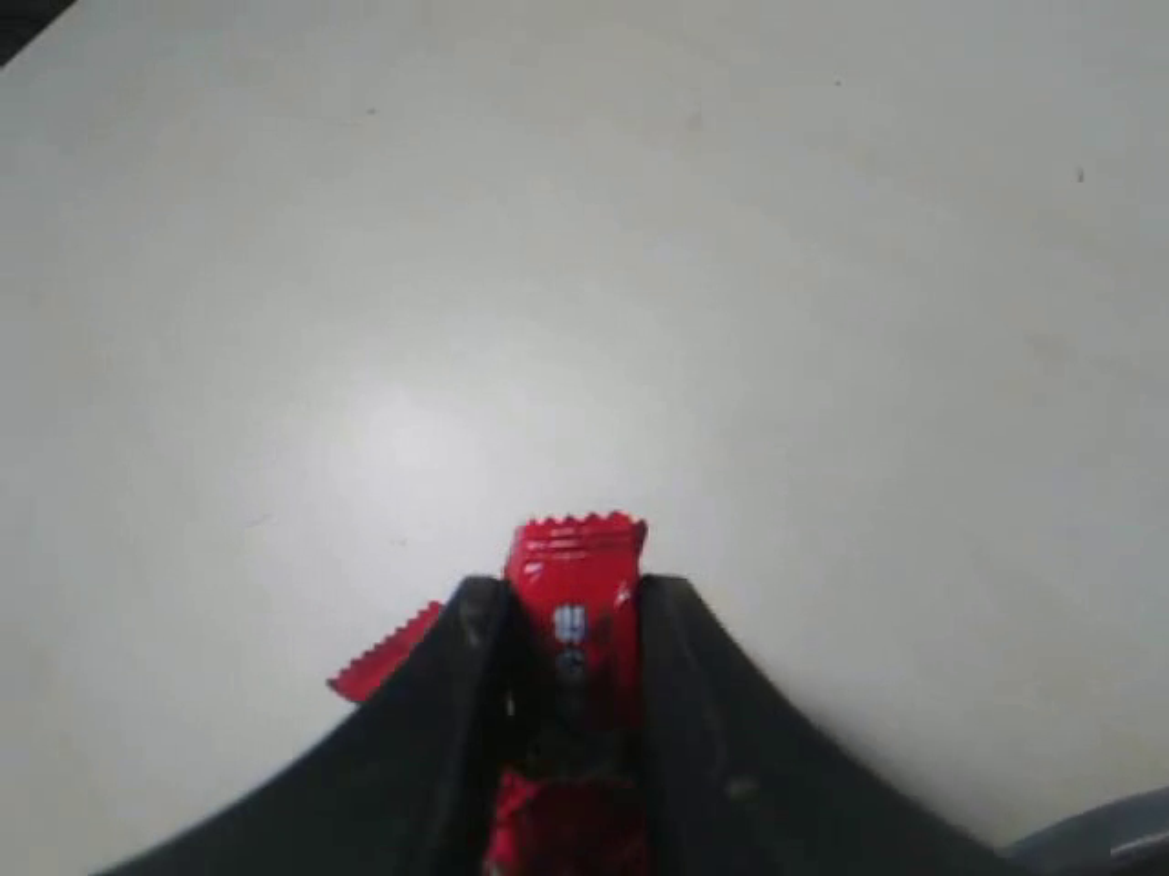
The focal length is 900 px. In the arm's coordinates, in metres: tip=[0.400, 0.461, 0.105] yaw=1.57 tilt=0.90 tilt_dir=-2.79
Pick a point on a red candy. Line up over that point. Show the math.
Red candy: pixel (576, 612)
Spot straight below the gripper: (577, 641)
Offset right in the picture ~ 0.005 m
Offset up in the picture ~ 0.001 m
Picture right, in the arm's axes = (cos(yaw), sin(yaw)) = (cos(1.57), sin(1.57)) = (0.001, 1.000)
Picture up, in the arm's axes = (-sin(yaw), cos(yaw)) = (-1.000, 0.001)
Move = offset right * picture right + offset up * picture up = 0.005 * (0.001, 1.000) + 0.001 * (-1.000, 0.001) = (-0.001, 0.005) m
Target = tip + move = (0.400, 0.461) + (-0.001, 0.005) = (0.399, 0.466) m
Distance to move = sqrt((-0.001)**2 + 0.005**2) = 0.005 m
Lined up already (within 0.02 m)? 0.005 < 0.02, so yes
